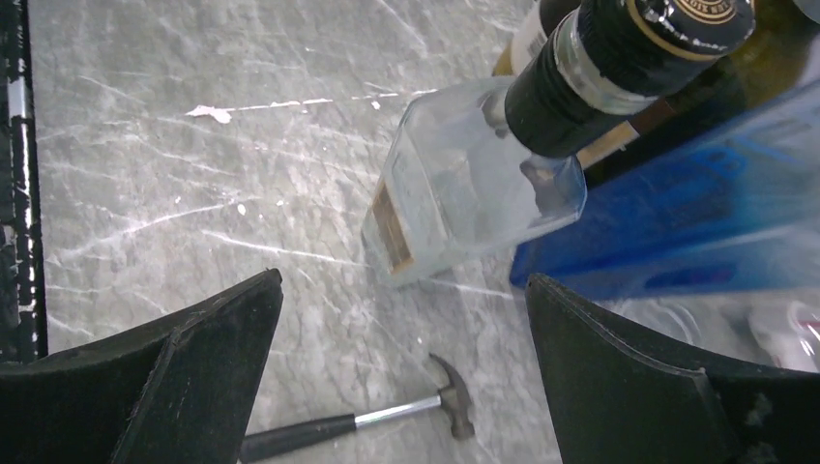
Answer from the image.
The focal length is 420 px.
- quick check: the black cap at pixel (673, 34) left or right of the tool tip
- My answer: right.
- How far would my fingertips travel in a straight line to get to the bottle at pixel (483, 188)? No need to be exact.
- Roughly 4 centimetres.
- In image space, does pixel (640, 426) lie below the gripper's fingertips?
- Yes.
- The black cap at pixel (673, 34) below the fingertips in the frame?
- No.
